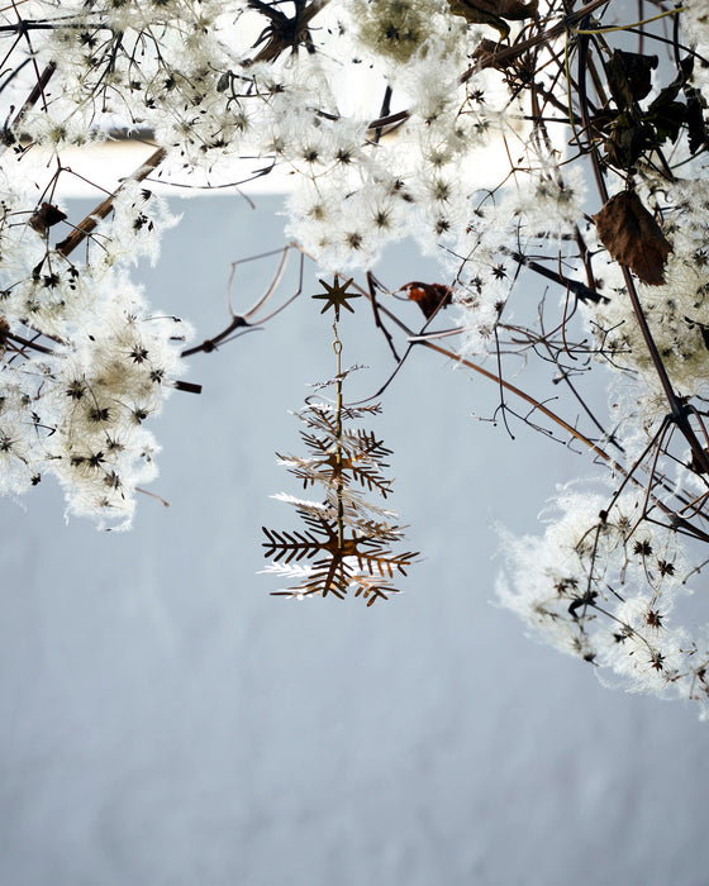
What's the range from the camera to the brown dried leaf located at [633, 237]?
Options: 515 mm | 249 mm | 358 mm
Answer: 515 mm
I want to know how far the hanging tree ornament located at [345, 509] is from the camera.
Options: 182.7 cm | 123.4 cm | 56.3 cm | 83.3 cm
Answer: 56.3 cm
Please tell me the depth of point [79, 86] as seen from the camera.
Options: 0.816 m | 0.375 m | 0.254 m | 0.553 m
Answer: 0.553 m
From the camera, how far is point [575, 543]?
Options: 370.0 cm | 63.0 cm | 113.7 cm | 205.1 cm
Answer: 63.0 cm
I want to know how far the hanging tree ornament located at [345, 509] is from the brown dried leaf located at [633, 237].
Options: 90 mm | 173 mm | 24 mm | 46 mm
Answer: 173 mm
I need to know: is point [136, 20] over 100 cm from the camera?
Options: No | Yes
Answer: No
